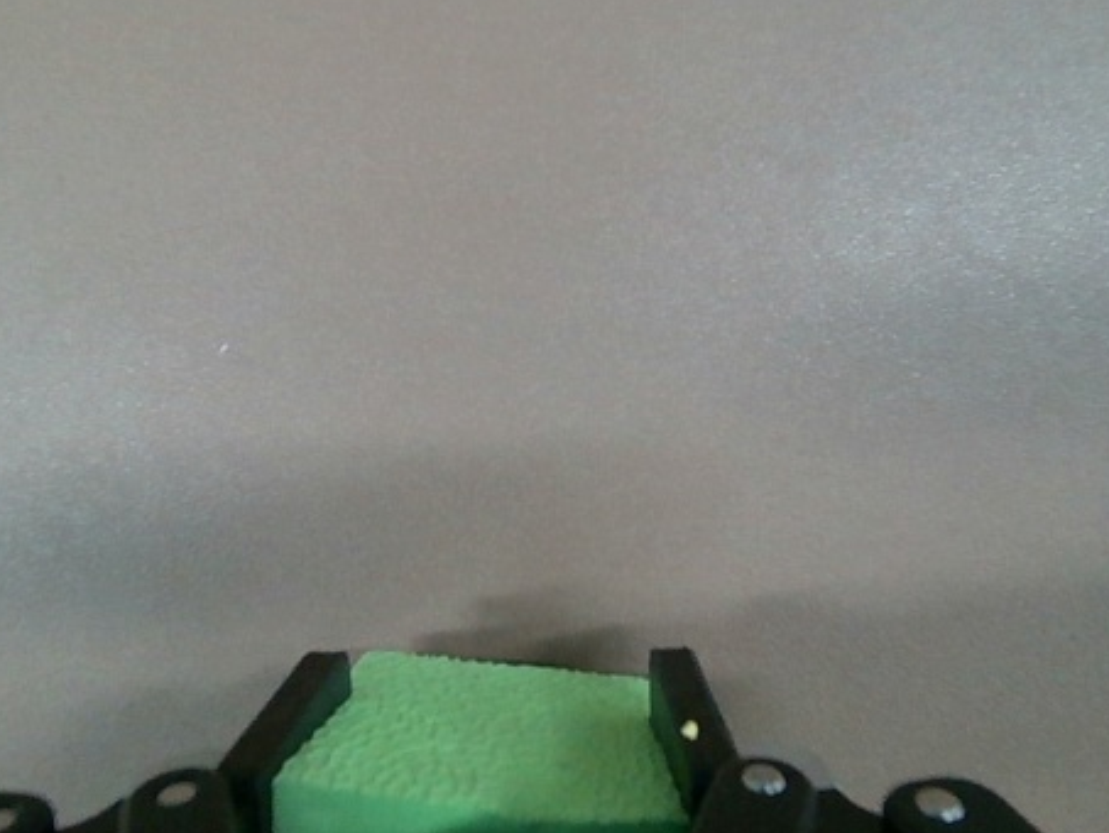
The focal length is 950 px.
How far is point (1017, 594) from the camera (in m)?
0.184
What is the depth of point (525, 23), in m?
0.193
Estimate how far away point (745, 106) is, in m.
0.190
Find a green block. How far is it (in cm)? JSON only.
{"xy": [466, 792], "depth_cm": 12.4}
